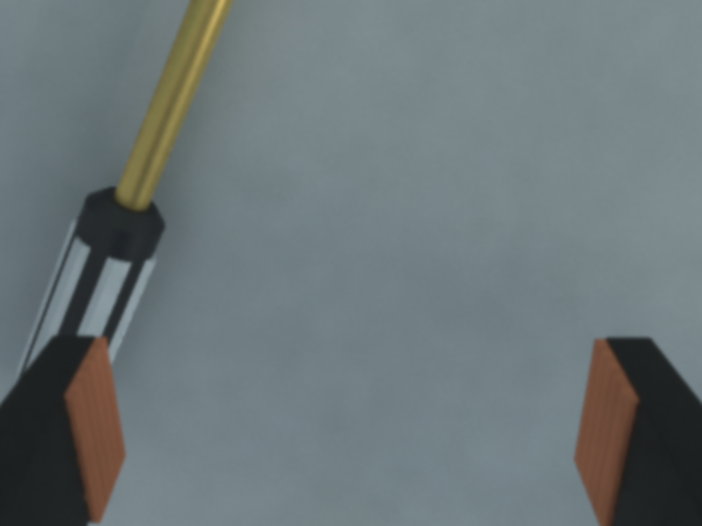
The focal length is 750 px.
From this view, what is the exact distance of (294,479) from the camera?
206mm

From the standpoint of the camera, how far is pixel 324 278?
0.592 ft

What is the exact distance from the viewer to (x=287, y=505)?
21.0cm

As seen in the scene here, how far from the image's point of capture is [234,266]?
0.587 ft

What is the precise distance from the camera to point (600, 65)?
0.16 m

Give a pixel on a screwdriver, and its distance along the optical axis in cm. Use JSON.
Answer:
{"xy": [125, 213], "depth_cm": 15.6}

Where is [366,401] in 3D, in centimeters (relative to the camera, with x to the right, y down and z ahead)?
(0.4, 3.6, 19.5)

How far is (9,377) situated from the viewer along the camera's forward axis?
0.19 meters

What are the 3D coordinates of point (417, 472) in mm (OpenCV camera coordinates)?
(18, 56, 205)

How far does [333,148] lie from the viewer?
0.548ft

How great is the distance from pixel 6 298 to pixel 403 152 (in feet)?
0.34

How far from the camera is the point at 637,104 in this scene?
16.4 centimetres

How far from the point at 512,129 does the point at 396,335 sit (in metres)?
0.06
